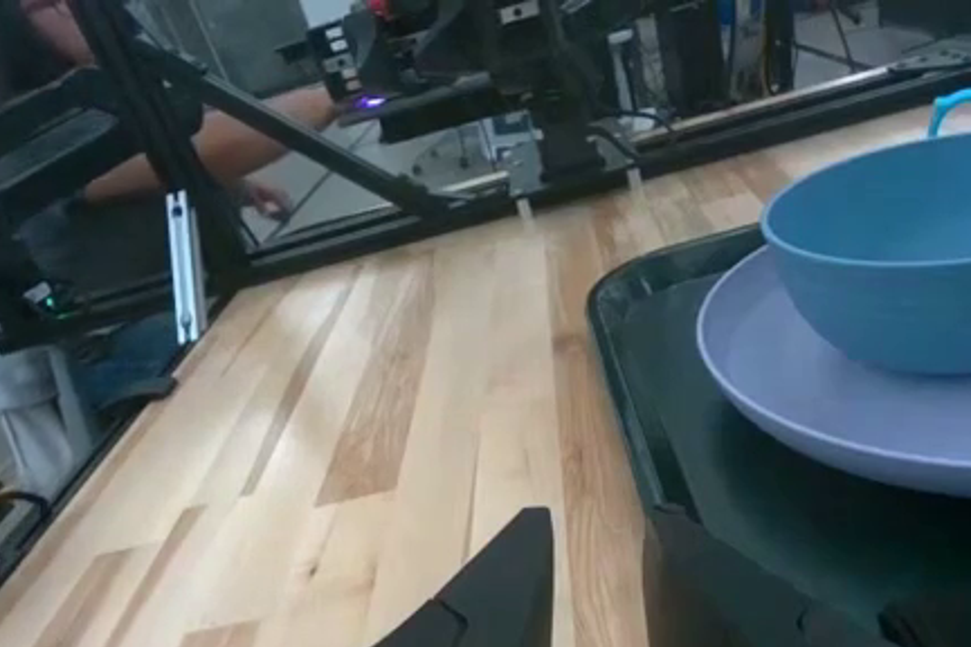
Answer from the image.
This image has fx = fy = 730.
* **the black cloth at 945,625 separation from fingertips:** 18cm.
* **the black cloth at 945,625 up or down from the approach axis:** Down.
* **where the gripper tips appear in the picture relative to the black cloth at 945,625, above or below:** Above.
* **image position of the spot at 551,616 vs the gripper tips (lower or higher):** Lower.
